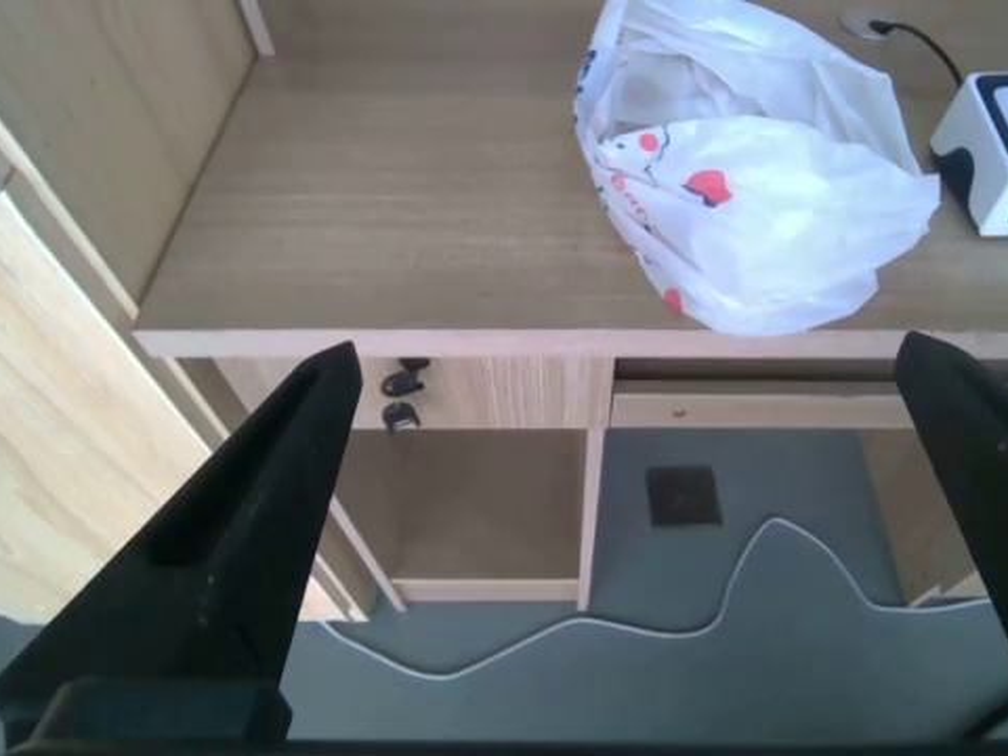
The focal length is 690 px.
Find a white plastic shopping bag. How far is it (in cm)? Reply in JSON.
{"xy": [767, 196], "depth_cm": 37.2}
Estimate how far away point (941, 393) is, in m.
0.112
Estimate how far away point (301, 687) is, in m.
0.949
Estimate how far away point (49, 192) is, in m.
0.380
